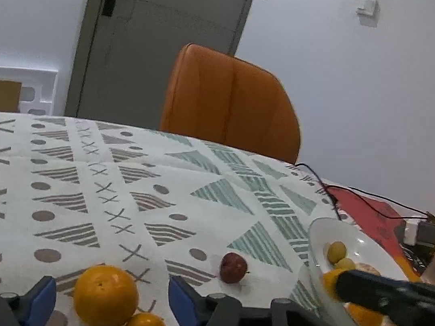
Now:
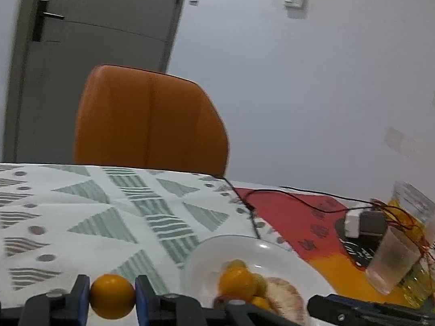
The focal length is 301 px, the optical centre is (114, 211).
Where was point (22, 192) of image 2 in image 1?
[135, 151]
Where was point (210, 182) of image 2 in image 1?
[294, 171]
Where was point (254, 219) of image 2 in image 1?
[338, 211]
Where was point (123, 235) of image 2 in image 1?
[240, 206]
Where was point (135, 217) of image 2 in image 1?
[245, 191]
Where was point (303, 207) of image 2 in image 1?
[368, 209]
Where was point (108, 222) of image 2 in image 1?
[225, 192]
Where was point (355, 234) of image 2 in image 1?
[412, 242]
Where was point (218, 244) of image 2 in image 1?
[326, 224]
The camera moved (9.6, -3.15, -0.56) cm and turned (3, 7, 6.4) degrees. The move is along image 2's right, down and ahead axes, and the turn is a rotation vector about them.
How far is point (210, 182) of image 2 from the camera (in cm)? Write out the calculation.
Same point in image 1: (294, 171)
Lens distortion: too large to triangulate
Depth by eye ≈ 56.5 cm
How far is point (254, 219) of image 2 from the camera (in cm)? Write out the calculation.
Same point in image 1: (338, 211)
Lens distortion: too large to triangulate
Depth by eye ≈ 45.3 cm
